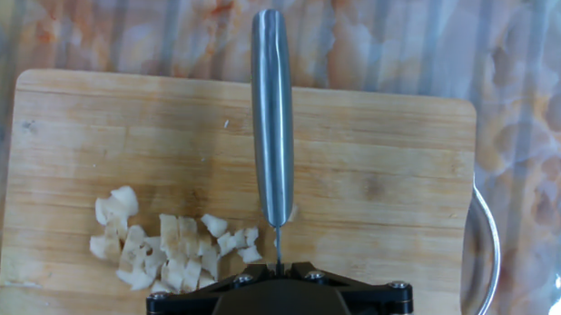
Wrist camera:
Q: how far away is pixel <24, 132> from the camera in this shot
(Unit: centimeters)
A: 30.2 centimeters.
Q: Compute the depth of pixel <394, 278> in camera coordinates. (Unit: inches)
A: 11.5 inches.
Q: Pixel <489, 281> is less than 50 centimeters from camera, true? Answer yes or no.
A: Yes.
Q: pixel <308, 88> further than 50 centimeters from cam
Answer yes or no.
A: No.
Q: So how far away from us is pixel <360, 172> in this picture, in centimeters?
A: 29.7 centimeters.
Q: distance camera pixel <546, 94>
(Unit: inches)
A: 12.4 inches.
